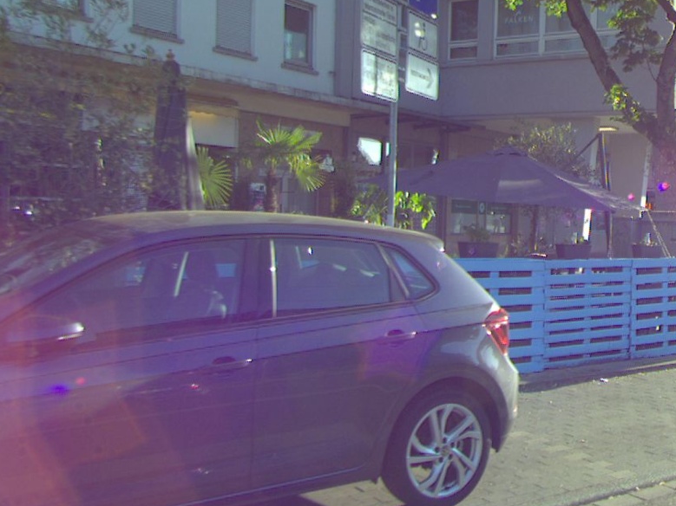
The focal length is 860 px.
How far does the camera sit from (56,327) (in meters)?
3.46

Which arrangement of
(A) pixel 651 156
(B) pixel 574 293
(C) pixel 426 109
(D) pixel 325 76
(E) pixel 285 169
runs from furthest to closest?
(C) pixel 426 109
(D) pixel 325 76
(E) pixel 285 169
(A) pixel 651 156
(B) pixel 574 293

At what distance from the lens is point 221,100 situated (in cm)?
1785

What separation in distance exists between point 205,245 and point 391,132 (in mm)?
19193

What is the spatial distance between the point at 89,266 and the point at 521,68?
20.5m

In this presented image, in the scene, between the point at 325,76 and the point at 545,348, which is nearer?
the point at 545,348

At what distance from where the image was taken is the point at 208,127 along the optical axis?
1816 cm

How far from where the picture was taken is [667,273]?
8.68 metres

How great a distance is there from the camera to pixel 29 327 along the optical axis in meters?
3.45

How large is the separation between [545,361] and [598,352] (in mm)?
758

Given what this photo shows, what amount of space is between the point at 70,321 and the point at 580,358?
5678 mm

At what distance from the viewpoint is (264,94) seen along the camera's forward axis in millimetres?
18779

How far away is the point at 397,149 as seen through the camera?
85.3 feet

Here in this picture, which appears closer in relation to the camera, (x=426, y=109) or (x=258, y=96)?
(x=258, y=96)

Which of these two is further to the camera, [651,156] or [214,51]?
[214,51]

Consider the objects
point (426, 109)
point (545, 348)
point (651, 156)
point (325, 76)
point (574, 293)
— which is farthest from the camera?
point (426, 109)

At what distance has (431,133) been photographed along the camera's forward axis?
79.8ft

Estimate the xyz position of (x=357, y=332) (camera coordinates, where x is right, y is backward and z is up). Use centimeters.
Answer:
(11, -415, -36)

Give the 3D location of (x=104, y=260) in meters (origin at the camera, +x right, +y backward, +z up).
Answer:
(-0.94, -3.82, -0.03)

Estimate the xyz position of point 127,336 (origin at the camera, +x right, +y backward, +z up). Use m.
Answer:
(-0.83, -3.71, -0.32)

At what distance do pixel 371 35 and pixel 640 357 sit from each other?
4.14m

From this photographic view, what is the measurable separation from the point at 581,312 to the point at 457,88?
1685cm

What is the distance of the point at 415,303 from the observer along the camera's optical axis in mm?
4402
